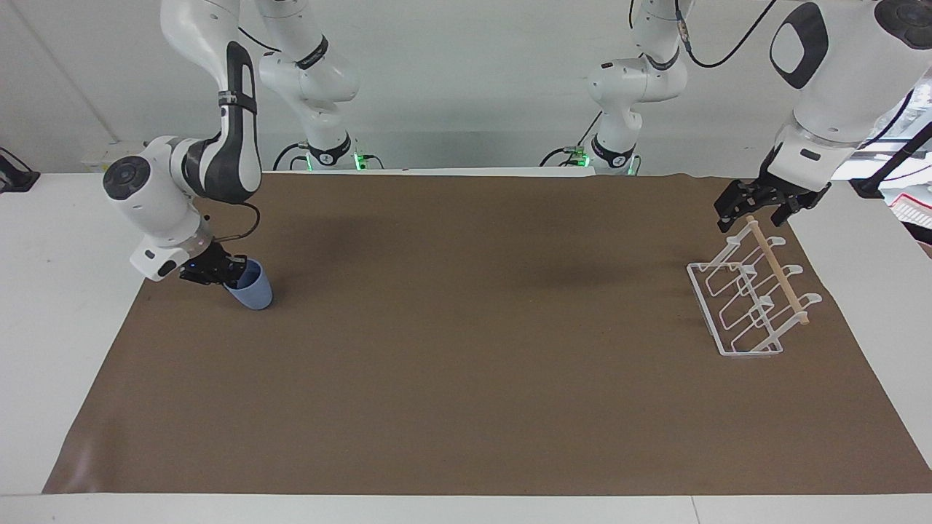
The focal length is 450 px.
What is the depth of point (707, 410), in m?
0.874
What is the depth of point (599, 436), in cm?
84.5
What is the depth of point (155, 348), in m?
0.928
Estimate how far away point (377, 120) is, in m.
1.827
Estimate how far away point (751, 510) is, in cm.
77.5
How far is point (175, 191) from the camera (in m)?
0.687
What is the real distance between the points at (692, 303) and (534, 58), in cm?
107.0
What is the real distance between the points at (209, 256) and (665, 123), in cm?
178.3
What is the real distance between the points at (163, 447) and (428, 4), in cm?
141.3
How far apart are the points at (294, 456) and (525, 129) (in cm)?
152.2
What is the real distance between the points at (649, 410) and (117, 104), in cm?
208.9
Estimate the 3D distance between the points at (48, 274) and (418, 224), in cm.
85.3
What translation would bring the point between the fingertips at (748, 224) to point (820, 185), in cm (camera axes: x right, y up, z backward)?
-4.0, 3.0, 20.1
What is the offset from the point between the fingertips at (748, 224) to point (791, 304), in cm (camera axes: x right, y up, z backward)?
13.4, -14.1, -8.9
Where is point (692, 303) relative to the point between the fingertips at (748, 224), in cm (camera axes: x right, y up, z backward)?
4.8, -15.7, -27.7
